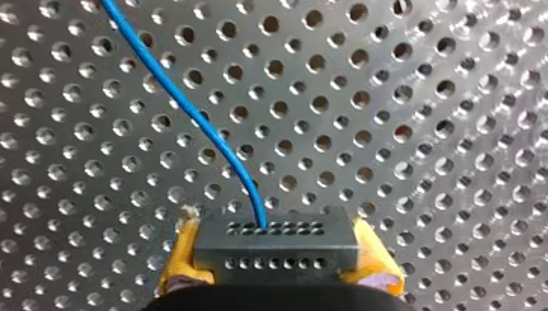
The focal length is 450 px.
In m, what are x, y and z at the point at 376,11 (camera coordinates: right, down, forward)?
(0.047, -0.066, 0.214)

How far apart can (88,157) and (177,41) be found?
78 mm

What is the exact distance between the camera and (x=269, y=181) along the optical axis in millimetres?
241

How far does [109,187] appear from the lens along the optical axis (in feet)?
0.796

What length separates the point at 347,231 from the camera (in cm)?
11.6

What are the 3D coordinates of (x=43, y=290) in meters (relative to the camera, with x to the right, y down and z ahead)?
(-0.138, 0.081, 0.267)

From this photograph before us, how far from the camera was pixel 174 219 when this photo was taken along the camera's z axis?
24.8 centimetres

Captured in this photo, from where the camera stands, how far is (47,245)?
0.256m

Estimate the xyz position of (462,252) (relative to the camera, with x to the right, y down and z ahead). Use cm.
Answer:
(10.5, 5.4, 25.4)

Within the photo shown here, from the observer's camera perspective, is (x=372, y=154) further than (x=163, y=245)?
No

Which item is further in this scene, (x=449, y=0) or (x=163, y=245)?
(x=163, y=245)

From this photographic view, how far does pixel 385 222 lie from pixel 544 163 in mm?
85

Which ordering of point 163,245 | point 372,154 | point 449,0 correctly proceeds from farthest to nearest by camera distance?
point 163,245 → point 372,154 → point 449,0

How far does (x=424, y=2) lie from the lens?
21.2 cm

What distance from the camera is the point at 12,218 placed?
0.250 metres

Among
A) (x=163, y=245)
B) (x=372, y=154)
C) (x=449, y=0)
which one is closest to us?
(x=449, y=0)

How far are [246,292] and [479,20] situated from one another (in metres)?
0.187

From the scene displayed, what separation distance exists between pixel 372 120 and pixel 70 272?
7.49 inches

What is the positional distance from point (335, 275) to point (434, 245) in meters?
0.158

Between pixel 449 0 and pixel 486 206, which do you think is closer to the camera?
pixel 449 0

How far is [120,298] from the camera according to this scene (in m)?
0.265

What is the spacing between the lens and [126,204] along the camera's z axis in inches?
9.68

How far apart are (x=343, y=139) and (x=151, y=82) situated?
100 mm
